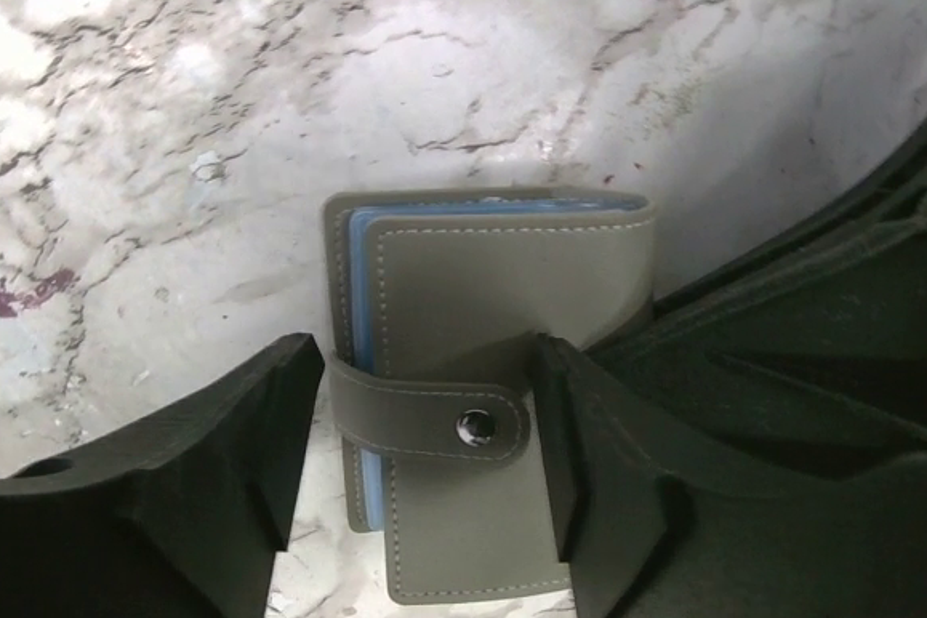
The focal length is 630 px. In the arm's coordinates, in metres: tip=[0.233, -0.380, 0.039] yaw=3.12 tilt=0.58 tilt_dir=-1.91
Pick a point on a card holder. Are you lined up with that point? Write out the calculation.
Card holder: pixel (466, 284)
Going straight down, the gripper lands at: (423, 351)
Gap right in the picture ≈ 0.008 m
Gap up in the picture ≈ 0.020 m
Picture right, in the arm's axes = (cos(yaw), sin(yaw)) = (cos(3.12), sin(3.12)) = (-1.000, 0.022)
Picture up, in the arm's axes = (-sin(yaw), cos(yaw)) = (-0.022, -1.000)
Move = gap right · picture right + gap up · picture up = 0.008 · (-1.000, 0.022) + 0.020 · (-0.022, -1.000) = (-0.008, -0.020) m
New position = tip + move = (0.233, -0.380) + (-0.008, -0.020) = (0.225, -0.400) m
Length of the move = √((-0.008)² + (-0.020)²) = 0.022 m
Lined up (within 0.02 m)? 0.022 ≥ 0.02, so no
